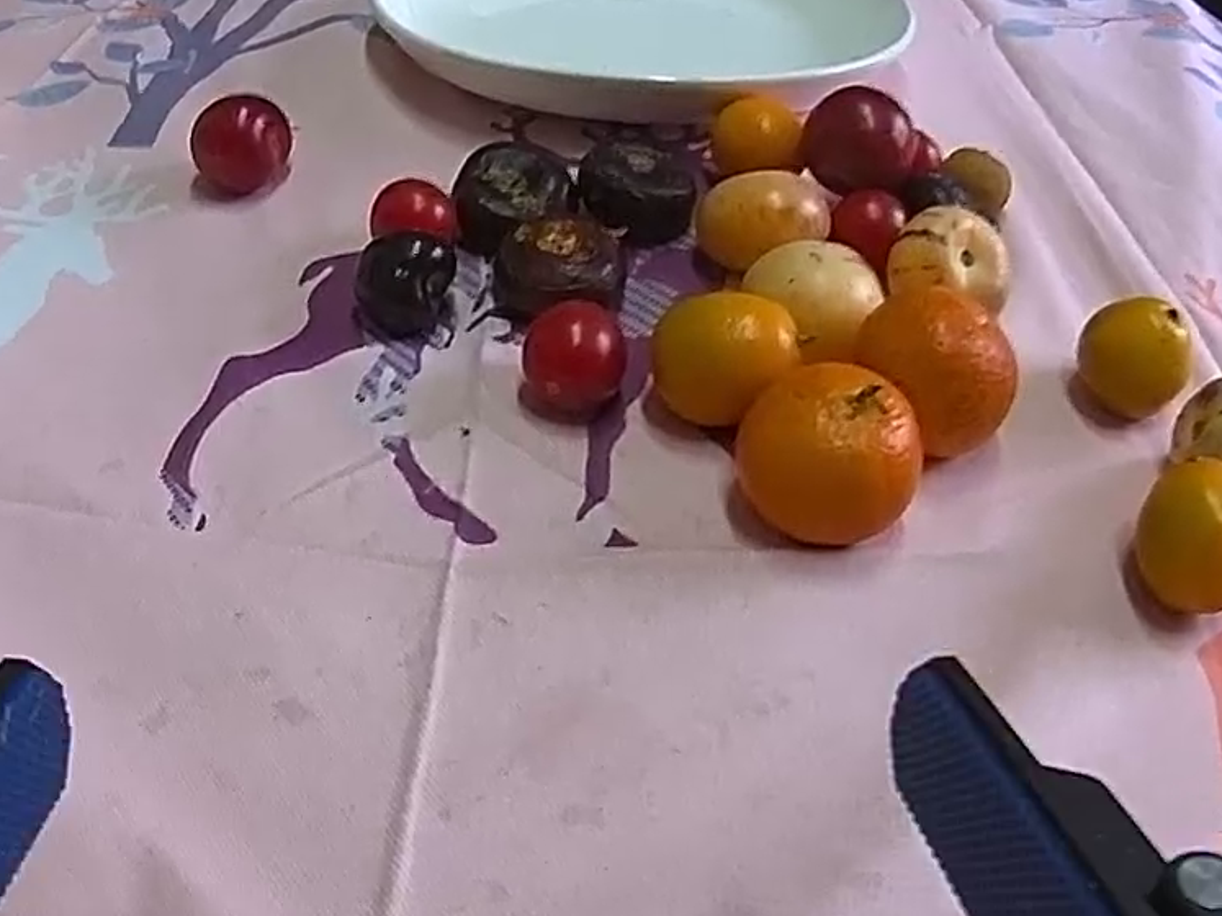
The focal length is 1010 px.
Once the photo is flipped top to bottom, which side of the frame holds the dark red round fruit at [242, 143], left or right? left
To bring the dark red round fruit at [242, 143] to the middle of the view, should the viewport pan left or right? left
